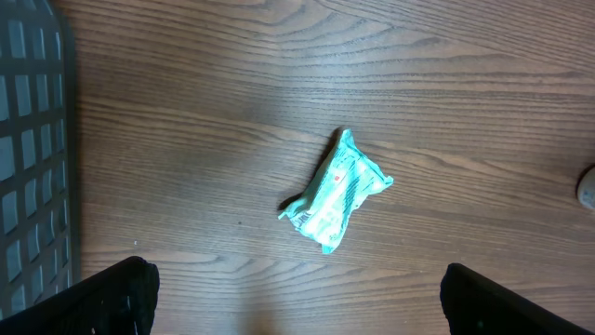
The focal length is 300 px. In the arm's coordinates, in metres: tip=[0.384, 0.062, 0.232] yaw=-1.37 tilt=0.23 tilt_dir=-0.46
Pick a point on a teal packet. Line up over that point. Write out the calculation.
Teal packet: at (350, 178)
Going straight down, the gripper lands at: (265, 139)
Error right in the image ≈ 0.085 m
Error up in the image ≈ -0.036 m
Image right, in the arm's axes = (cos(yaw), sin(yaw)) = (cos(-1.37), sin(-1.37)) = (0.199, -0.980)
Image up, in the arm's axes = (-sin(yaw), cos(yaw)) = (0.980, 0.199)
Move = error right * image right + error up * image up = 0.085 * (0.199, -0.980) + (-0.036) * (0.980, 0.199) = (-0.018, -0.090) m
New position = tip + move = (0.384, 0.062) + (-0.018, -0.090) = (0.366, -0.028) m
Distance to move = sqrt((-0.018)^2 + (-0.090)^2) = 0.092 m
Already lined up (within 0.02 m)? 0.092 >= 0.02, so no
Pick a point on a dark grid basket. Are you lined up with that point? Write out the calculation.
Dark grid basket: at (40, 269)
Going straight down, the gripper lands at: (265, 139)
Error right in the image ≈ -0.182 m
Error up in the image ≈ -0.084 m
Image right, in the arm's axes = (cos(yaw), sin(yaw)) = (cos(-1.37), sin(-1.37)) = (0.199, -0.980)
Image up, in the arm's axes = (-sin(yaw), cos(yaw)) = (0.980, 0.199)
Move = error right * image right + error up * image up = -0.182 * (0.199, -0.980) + (-0.084) * (0.980, 0.199) = (-0.119, 0.162) m
New position = tip + move = (0.384, 0.062) + (-0.119, 0.162) = (0.265, 0.224) m
Distance to move = sqrt((-0.119)^2 + 0.162^2) = 0.201 m
Lined up (within 0.02 m)? 0.201 >= 0.02, so no
